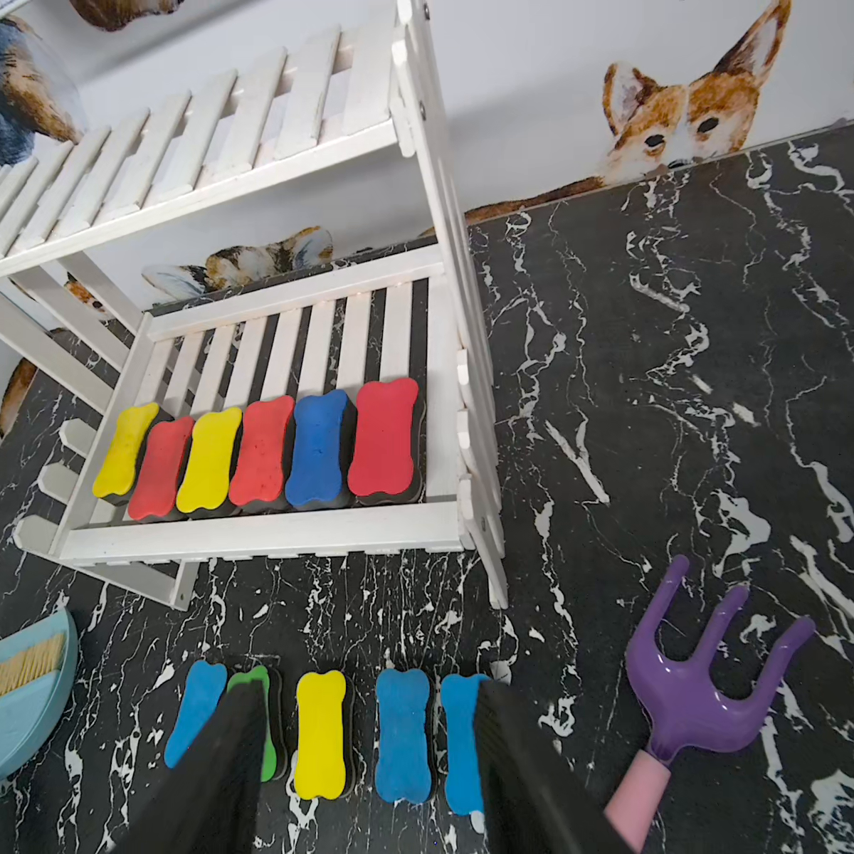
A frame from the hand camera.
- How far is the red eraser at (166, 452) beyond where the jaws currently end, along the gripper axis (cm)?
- About 22.4 centimetres.
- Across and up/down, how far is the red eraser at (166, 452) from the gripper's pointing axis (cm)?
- Left by 14.2 centimetres, down by 7.0 centimetres.
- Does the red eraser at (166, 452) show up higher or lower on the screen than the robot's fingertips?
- Higher.
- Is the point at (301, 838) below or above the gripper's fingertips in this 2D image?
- Below.
